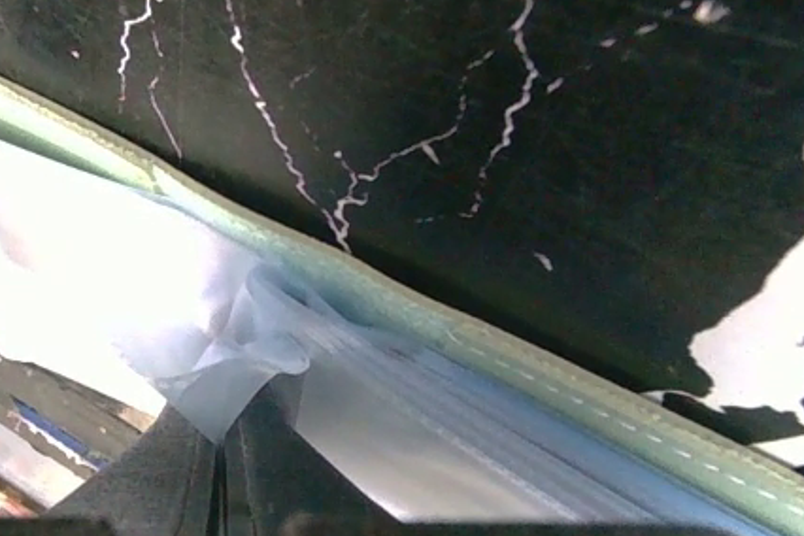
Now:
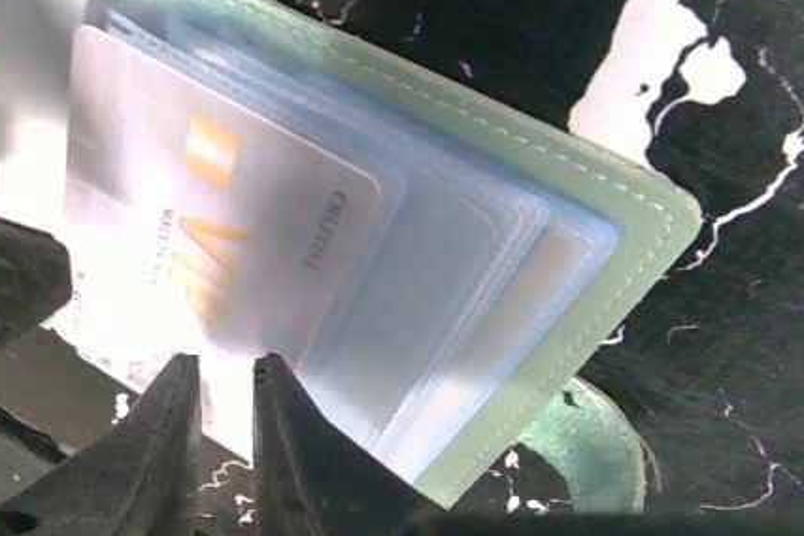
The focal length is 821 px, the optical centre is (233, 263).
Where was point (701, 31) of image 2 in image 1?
out of view
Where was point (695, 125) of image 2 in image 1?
out of view
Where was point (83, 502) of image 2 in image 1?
on the gripper
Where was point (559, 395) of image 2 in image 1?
out of view
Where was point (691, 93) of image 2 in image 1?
out of view
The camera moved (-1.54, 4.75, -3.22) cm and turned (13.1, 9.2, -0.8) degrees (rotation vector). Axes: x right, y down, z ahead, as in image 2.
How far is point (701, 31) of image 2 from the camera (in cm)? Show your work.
Match in image 1: out of view, so can't triangulate
Depth ≈ 10.0 cm
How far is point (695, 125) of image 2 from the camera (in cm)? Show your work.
Match in image 1: out of view, so can't triangulate
Depth ≈ 10.7 cm
